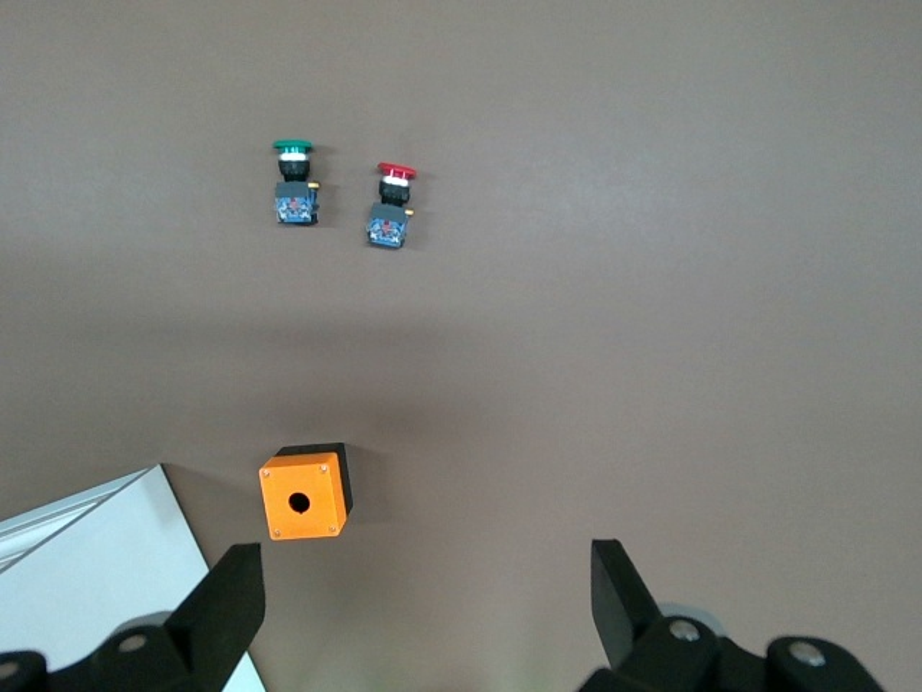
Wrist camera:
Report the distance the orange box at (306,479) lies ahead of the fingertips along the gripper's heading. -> 38.1 centimetres
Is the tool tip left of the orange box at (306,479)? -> nope
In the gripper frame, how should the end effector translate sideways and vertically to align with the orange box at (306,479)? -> left: 14.3 centimetres and down: 11.5 centimetres
